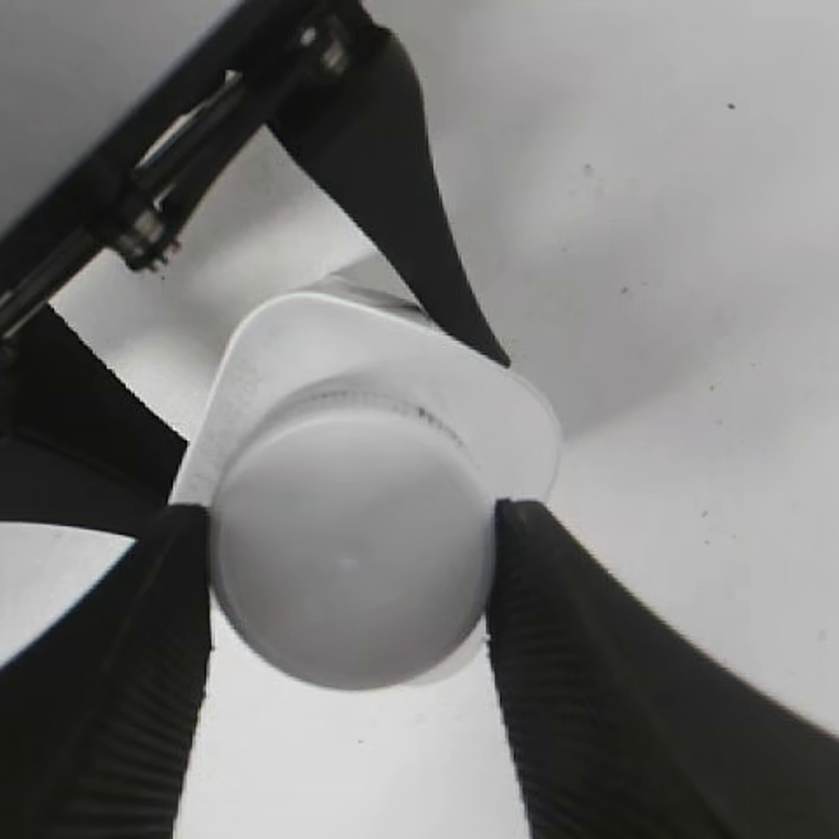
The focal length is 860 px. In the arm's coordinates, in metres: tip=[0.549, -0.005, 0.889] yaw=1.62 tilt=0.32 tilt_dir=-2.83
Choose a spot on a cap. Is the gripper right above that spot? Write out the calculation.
Cap: pixel (348, 558)
Where the gripper would land: (353, 567)
Error right in the image ≈ 0.000 m
Error up in the image ≈ 0.003 m
Image right, in the arm's axes = (cos(yaw), sin(yaw)) = (cos(1.62), sin(1.62)) = (-0.049, 0.999)
Image up, in the arm's axes = (-sin(yaw), cos(yaw)) = (-0.999, -0.049)
Move = error right × image right + error up × image up = 0.000 × (-0.049, 0.999) + 0.003 × (-0.999, -0.049) = (-0.003, 0.000) m
Goal = tip + move = (0.549, -0.005) + (-0.003, 0.000) = (0.546, -0.005) m
Length of the move = √((-0.003)² + 0.000²) = 0.003 m
Lined up (within 0.02 m)? 0.003 < 0.02, so yes
